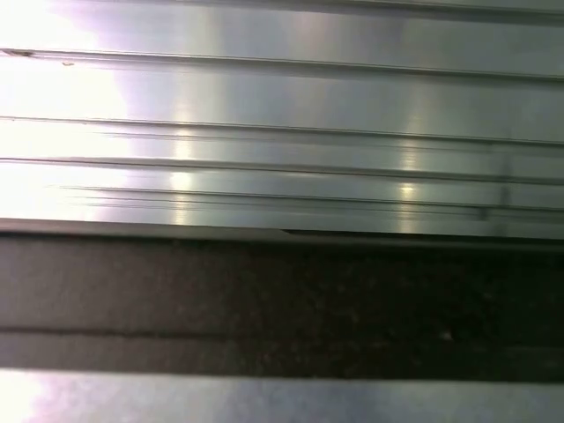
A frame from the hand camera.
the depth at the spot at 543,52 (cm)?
roughly 20.3 centimetres
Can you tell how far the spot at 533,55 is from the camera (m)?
roughly 0.203 metres
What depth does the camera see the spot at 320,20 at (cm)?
roughly 20.2 centimetres
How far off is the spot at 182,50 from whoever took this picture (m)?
roughly 0.202 metres
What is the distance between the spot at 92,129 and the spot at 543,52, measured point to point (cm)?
roughly 27.4 centimetres
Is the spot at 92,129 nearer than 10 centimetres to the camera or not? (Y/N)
N
